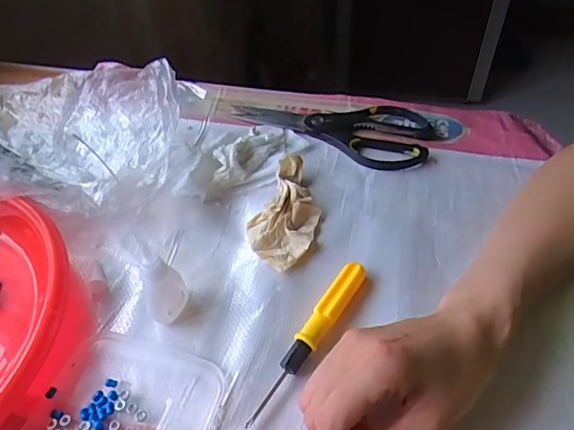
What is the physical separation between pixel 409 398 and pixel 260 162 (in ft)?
0.92

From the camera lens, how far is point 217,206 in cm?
44.5

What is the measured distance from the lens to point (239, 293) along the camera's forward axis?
0.37 m

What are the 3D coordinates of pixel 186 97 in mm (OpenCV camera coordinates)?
(-125, -146, 574)

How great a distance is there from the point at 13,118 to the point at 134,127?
0.15m

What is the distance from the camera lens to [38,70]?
0.65 meters

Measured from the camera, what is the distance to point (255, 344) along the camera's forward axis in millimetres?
342

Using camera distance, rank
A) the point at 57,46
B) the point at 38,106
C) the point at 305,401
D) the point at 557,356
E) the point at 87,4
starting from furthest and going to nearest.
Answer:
1. the point at 57,46
2. the point at 87,4
3. the point at 38,106
4. the point at 557,356
5. the point at 305,401

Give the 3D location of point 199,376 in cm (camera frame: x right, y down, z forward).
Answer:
(-6.1, 11.3, 32.5)

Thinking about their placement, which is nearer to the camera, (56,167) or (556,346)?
(556,346)

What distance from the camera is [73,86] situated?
473 mm

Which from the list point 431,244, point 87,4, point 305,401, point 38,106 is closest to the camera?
point 305,401

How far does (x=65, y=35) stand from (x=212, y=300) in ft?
3.78

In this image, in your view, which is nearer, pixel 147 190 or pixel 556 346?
pixel 556 346

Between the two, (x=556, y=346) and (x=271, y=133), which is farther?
(x=271, y=133)

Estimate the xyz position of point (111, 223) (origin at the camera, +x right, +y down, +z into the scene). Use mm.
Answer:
(-158, 7, 418)

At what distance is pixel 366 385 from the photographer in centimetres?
24.2

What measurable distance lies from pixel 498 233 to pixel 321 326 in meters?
0.16

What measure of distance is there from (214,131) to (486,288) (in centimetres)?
33.1

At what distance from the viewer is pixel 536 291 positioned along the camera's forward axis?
0.33 metres

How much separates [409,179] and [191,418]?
29.0 cm

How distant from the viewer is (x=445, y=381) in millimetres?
258

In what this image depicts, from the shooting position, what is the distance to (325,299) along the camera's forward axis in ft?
1.14
